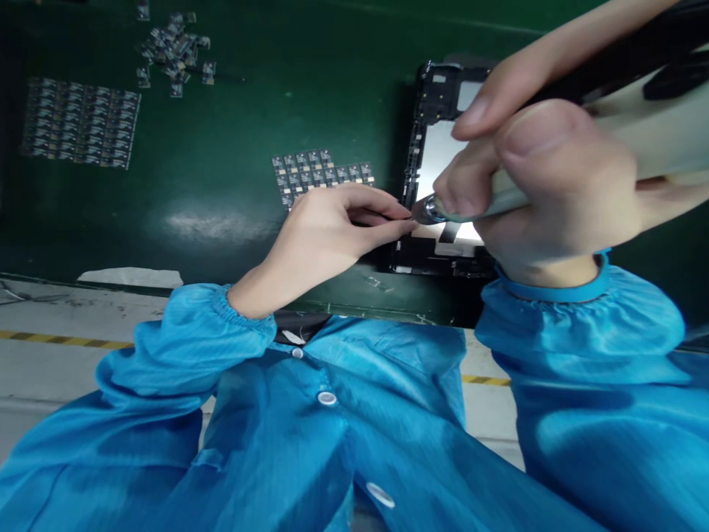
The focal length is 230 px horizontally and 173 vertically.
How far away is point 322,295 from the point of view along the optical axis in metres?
0.240

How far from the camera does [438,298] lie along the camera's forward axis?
0.893ft

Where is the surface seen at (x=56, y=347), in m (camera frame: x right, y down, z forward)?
(-1.394, 0.518, 0.817)

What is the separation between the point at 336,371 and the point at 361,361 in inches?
2.00

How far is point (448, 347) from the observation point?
1.389ft

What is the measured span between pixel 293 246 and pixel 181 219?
0.458 feet

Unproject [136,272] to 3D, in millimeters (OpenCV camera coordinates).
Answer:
(-222, 9, 194)

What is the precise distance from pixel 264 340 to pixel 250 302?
5.6 cm

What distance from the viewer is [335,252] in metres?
0.171

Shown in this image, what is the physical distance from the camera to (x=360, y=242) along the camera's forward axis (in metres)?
0.177

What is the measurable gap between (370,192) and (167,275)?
220mm

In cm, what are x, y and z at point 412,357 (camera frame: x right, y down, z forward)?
(8.4, 18.6, 38.6)

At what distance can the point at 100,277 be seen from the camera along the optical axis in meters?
0.184

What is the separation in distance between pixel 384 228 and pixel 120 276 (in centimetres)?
26.5

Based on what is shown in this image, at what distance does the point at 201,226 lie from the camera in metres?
0.204

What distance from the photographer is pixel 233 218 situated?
211mm

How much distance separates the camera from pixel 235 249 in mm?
215

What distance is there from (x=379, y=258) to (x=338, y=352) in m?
0.217
